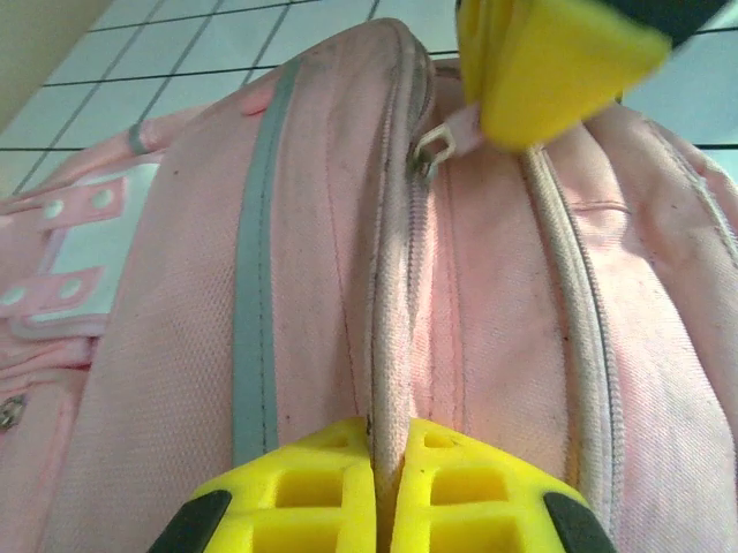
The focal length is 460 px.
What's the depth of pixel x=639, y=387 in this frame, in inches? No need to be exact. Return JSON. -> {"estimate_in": 4}
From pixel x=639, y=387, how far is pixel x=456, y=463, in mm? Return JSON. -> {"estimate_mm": 51}
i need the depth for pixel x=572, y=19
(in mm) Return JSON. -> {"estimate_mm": 87}
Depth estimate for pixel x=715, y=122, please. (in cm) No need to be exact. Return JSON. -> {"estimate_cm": 25}
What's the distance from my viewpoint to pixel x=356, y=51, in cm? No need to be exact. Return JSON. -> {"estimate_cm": 15}
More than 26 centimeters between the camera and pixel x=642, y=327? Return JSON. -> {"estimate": false}
